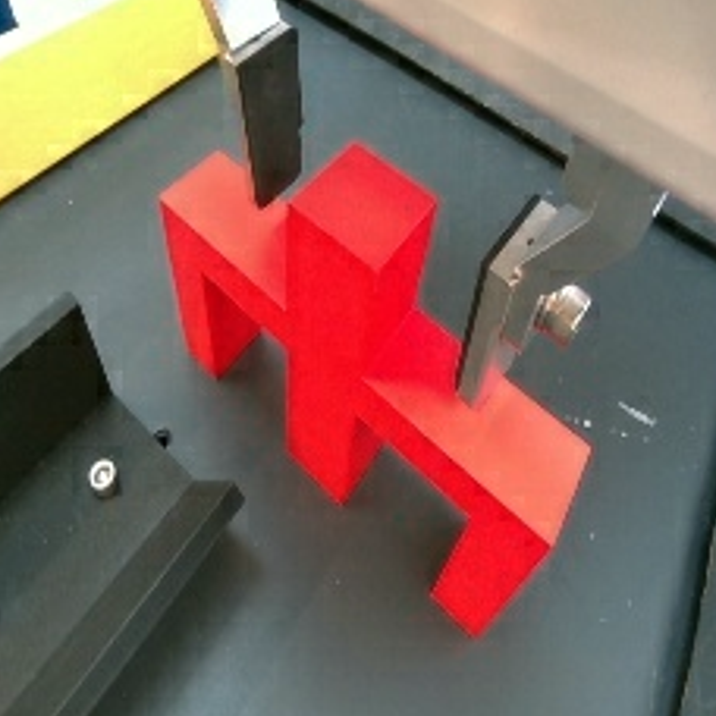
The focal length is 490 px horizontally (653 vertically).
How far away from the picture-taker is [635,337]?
0.27 meters

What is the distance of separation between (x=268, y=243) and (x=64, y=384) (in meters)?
0.09

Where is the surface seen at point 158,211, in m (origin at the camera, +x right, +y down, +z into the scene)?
(-0.111, -0.061, 0.269)

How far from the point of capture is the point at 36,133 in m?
0.26

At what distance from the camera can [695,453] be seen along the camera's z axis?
0.768 ft

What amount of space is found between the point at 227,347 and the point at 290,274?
83 millimetres

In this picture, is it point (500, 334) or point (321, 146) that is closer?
point (500, 334)

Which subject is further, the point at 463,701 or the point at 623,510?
the point at 623,510

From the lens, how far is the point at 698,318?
279 mm

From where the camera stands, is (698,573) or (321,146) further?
(321,146)

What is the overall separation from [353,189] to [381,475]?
0.10m

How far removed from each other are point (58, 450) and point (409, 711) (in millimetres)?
153

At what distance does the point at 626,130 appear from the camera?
0.06 metres

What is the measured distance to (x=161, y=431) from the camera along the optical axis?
0.20 metres

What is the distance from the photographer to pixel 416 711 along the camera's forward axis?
0.17m

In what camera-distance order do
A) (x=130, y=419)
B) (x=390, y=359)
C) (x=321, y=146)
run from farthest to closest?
(x=321, y=146)
(x=130, y=419)
(x=390, y=359)

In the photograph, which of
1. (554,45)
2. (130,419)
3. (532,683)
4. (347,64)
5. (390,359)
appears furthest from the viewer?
(347,64)

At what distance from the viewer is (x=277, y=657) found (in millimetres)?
170

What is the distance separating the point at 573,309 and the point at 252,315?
0.338 feet

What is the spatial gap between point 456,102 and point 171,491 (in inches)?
11.18

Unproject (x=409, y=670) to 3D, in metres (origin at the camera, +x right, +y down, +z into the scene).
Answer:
(0.018, 0.084, 0.174)

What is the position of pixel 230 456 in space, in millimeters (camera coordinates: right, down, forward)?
(-54, 31, 205)

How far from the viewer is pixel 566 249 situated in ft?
0.34
